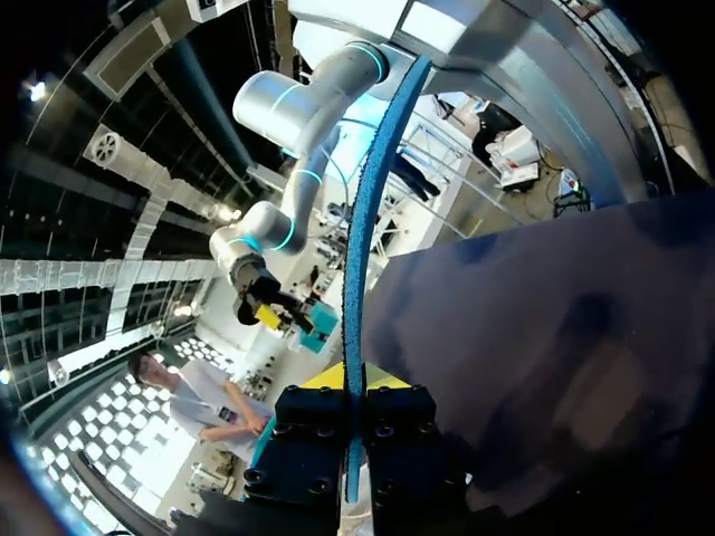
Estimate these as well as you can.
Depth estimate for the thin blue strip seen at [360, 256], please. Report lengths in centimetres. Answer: About 7.7 cm
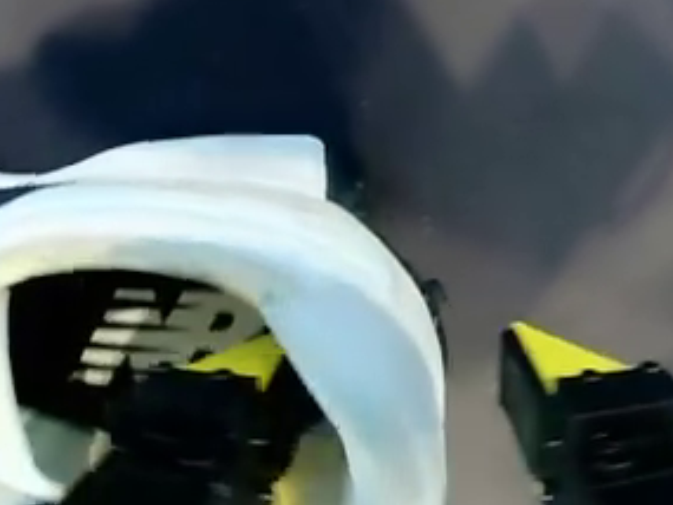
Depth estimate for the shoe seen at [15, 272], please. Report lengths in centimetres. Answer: About 8.4 cm
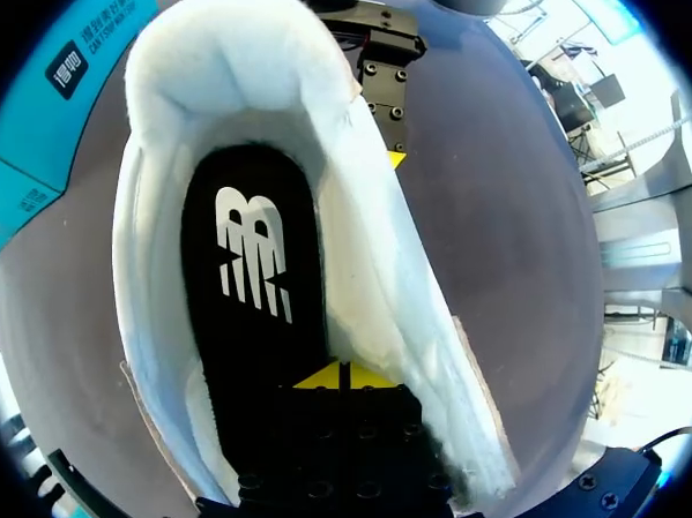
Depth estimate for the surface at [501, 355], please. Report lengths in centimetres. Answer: About 15.9 cm
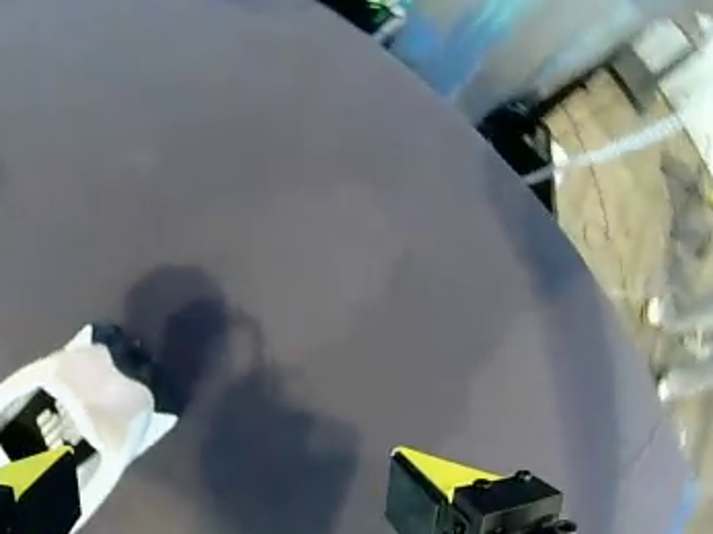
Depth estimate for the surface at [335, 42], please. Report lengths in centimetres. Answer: About 38.3 cm
